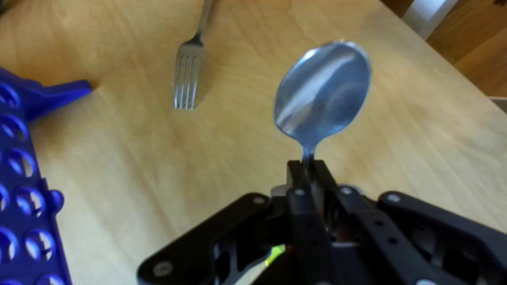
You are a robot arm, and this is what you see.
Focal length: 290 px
Which one is deeper in the image, the fork or the metal spoon? Answer in JSON.
Answer:
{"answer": "fork"}
Distance between the wooden table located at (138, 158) and the fork located at (188, 71) please
Answer in millimetres. Roughly is fine. Answer in JSON.
Answer:
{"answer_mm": 105}
how wide would u say the metal spoon is
Answer in millimetres. Roughly is fine. Answer in JSON.
Answer:
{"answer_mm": 54}
